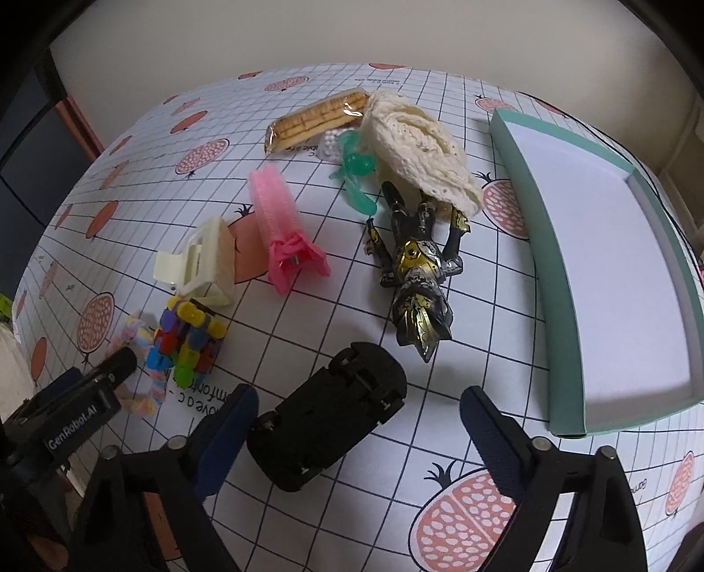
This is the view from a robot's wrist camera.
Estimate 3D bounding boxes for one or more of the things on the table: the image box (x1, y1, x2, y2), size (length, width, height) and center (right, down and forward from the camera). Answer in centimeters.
- black gold action figure: [366, 181, 469, 363], [9.7, 5.1, 3.2], [3.9, -1.1, 13.8] cm
- colorful block toy: [146, 296, 227, 389], [4.1, 2.6, 3.8], [-8.4, 3.1, 12.3] cm
- pink hair clip: [249, 164, 331, 295], [10.1, 3.1, 2.4], [-4.4, -4.2, 16.7] cm

